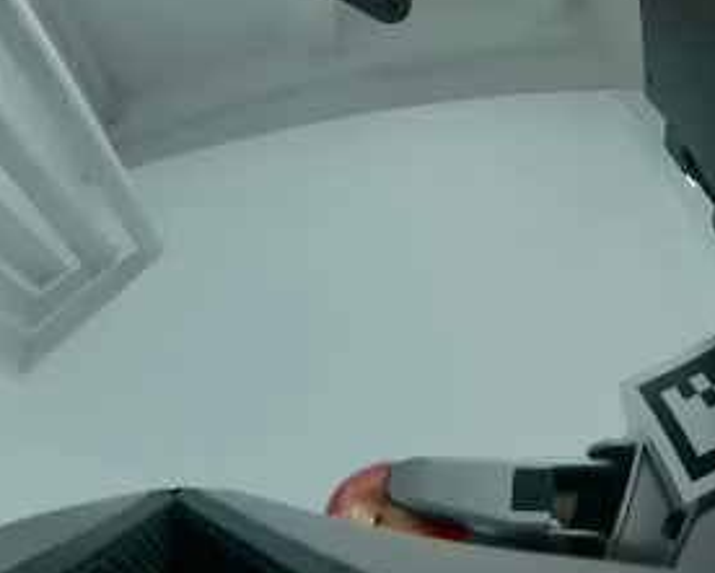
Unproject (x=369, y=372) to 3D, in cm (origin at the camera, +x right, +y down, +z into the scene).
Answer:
(3.4, 21.2, 101.0)

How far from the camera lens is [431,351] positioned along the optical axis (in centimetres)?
103.8

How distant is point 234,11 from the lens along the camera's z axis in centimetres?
162.2

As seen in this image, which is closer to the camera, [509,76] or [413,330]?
[413,330]

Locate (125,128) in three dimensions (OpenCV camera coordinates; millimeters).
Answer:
(-1128, -864, 1706)

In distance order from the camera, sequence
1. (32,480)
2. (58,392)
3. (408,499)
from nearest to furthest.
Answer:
1. (408,499)
2. (32,480)
3. (58,392)

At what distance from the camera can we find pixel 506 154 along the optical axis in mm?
1389

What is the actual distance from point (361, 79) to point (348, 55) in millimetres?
249

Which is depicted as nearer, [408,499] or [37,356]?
[408,499]

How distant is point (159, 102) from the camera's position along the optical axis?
1783 millimetres

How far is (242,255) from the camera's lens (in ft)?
3.914

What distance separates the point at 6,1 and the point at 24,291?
952 mm

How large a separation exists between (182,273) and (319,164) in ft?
2.028

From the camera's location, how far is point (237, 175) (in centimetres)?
138.4

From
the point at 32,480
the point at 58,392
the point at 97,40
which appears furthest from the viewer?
the point at 97,40

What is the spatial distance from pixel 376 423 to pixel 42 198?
1079 mm

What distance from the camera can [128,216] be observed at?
1.010m

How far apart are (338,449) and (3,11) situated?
118.5 centimetres

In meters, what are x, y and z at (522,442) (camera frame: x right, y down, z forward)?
(0.394, 0.341, 0.917)

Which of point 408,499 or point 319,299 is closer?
point 408,499

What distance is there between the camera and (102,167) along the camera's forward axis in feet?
2.738

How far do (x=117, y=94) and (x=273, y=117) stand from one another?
0.933 meters

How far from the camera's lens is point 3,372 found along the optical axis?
0.817 metres
